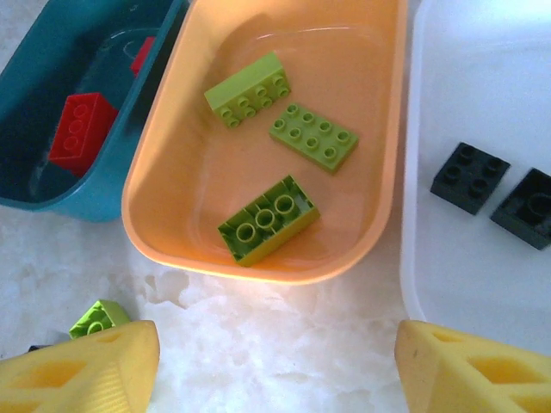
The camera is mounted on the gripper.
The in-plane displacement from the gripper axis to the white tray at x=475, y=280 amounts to 12 cm right and 5 cm down.
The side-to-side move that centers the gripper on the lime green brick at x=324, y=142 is 4 cm right.
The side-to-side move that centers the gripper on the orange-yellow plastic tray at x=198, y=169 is 6 cm left.
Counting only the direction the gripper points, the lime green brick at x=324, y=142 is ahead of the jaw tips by 18 cm.
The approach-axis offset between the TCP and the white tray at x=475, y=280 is 9 cm.
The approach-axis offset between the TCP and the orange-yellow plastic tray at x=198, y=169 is 19 cm.
